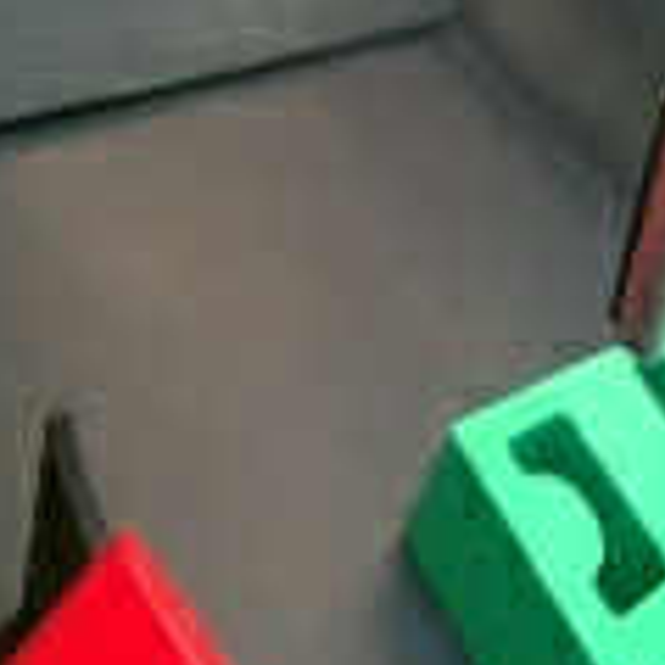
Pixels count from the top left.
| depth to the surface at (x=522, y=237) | 0.498m |
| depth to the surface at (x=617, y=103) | 0.553m |
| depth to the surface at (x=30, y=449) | 0.318m |
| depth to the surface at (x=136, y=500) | 0.322m |
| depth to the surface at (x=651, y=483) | 0.339m |
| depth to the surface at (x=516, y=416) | 0.335m |
